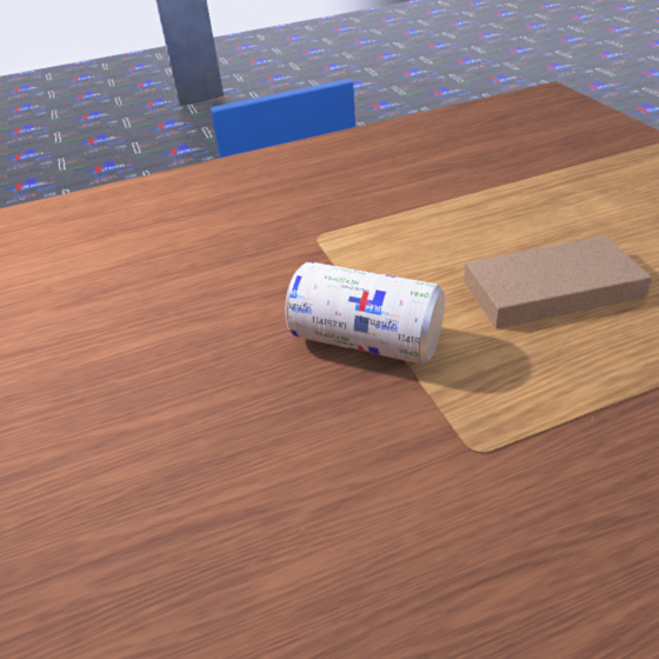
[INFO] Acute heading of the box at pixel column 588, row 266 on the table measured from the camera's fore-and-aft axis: 81 deg
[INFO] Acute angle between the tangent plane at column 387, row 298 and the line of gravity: 66 deg
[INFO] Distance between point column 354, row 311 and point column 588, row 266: 23.2 cm
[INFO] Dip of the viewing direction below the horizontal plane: 40 deg
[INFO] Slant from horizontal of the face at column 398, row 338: 78 deg
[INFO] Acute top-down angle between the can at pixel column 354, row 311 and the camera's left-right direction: 22 deg
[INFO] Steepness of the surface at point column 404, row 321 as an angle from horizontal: 53 deg
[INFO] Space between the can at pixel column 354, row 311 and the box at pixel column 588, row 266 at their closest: 4.6 cm
